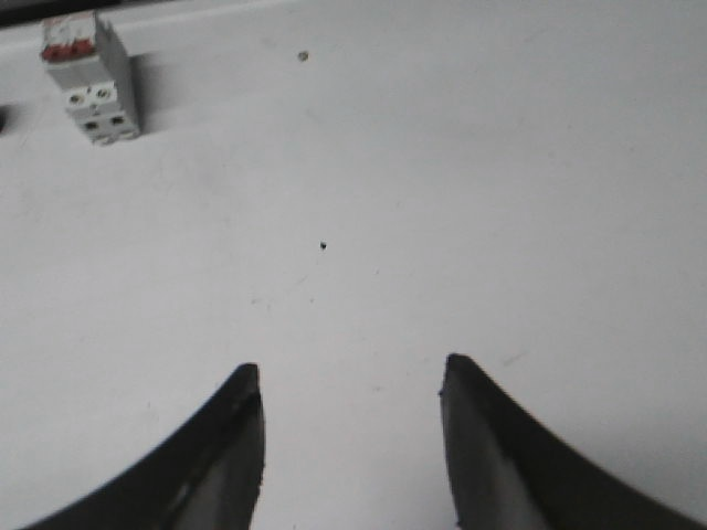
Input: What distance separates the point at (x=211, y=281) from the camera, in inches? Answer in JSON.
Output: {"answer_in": 14}
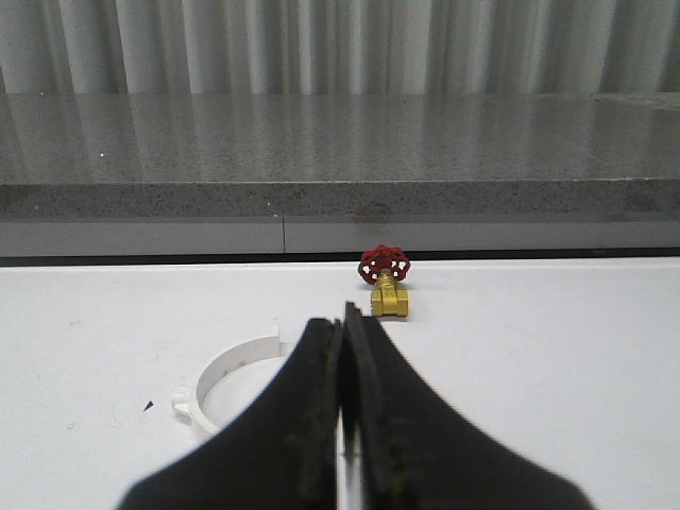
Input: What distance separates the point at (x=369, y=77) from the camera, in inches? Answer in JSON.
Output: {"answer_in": 40}
